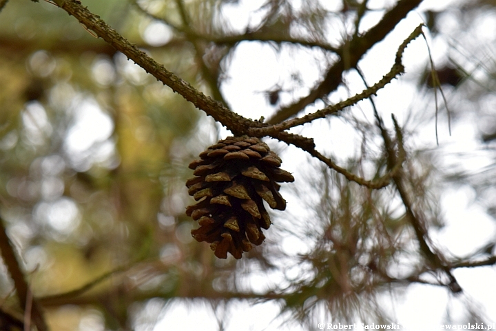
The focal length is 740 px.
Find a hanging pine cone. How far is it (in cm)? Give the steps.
Position in the image: (234, 194)
Endpoints: (218, 256), (251, 137)
Span in the image = √((251 - 218)² + (256 - 137)²) = 123 px
Actual span ≈ 5.2 cm
Distance = focal length × actual span / span in the image = 740 × 5.2 / 123 = 31.3 cm
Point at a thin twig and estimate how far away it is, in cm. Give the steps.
Position in the image: (353, 98)
Endpoints: (253, 133), (422, 34)
Span in the image = √((422 - 253)² + (133 - 34)²) = 196 px
Actual span ≈ 8.4 cm
Distance = focal length × actual span / span in the image = 740 × 8.4 / 196 = 31.7 cm
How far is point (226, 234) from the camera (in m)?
0.306
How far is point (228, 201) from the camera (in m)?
0.306
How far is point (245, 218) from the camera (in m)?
0.315
